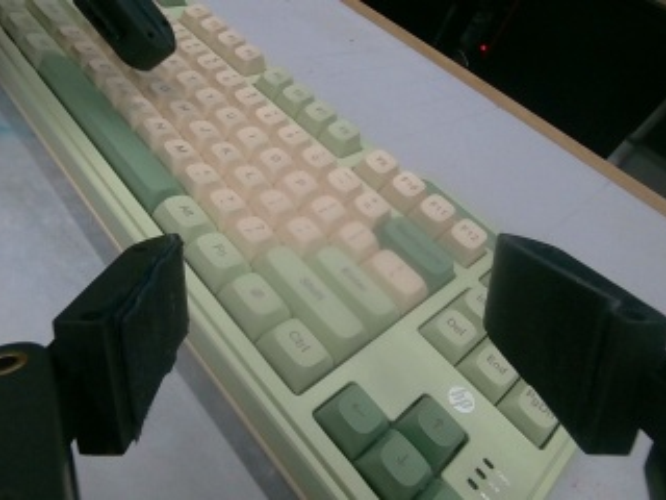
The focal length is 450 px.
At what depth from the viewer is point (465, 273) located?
0.206m

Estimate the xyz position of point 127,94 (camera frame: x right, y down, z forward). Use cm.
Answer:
(-10.2, -7.7, 21.8)

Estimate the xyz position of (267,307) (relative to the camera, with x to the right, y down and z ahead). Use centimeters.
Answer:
(-2.3, 2.0, 15.8)

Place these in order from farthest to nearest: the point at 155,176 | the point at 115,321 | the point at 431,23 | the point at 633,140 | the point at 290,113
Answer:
the point at 431,23, the point at 633,140, the point at 290,113, the point at 155,176, the point at 115,321

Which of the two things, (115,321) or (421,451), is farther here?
(421,451)

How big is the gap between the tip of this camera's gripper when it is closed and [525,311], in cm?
4.3

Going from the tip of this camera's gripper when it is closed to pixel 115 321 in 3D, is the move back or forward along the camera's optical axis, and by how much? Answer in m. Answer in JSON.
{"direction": "back", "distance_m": 0.047}

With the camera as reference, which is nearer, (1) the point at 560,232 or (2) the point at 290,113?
(2) the point at 290,113

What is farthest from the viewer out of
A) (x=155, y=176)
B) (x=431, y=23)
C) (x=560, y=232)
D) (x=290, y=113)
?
(x=431, y=23)

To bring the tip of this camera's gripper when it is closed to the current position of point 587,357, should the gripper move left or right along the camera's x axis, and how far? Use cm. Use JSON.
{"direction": "right", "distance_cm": 4.1}

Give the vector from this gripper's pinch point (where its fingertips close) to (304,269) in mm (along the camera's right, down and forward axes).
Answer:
(-12, 1, 62)

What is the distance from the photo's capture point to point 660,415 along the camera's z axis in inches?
2.71

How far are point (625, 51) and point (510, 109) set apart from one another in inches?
49.77

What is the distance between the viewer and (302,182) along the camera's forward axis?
0.211 m

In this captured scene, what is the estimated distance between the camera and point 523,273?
3.64 inches

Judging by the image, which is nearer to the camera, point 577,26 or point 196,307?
point 196,307

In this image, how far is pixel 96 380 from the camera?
64mm

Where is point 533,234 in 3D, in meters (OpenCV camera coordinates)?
(0.131, -0.010, 0.306)

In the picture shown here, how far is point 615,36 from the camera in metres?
1.466

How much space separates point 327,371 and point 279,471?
0.119ft

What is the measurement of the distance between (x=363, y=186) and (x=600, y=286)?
0.157 m

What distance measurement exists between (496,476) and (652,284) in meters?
0.231

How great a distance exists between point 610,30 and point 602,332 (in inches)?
69.76

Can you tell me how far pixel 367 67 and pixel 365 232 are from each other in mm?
270

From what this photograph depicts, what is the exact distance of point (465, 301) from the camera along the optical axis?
18.7 cm

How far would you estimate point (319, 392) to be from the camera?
0.150 meters

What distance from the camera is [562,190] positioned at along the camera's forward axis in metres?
0.363
